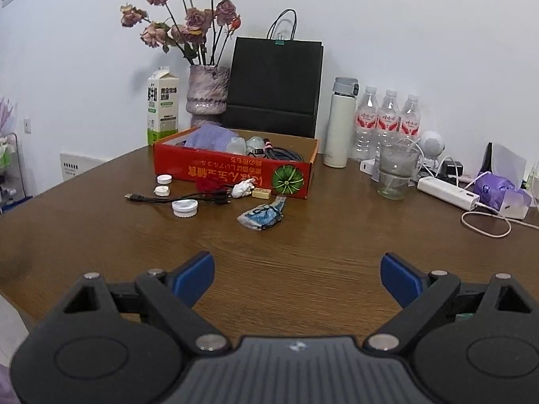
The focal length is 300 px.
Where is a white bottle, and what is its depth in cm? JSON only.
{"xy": [347, 87], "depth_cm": 69.1}
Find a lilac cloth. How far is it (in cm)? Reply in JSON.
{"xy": [213, 138], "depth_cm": 69.1}
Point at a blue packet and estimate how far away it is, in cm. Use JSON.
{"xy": [261, 218], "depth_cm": 43.3}
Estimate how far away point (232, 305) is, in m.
0.276
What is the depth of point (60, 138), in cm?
109.2
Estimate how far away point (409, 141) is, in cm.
80.3
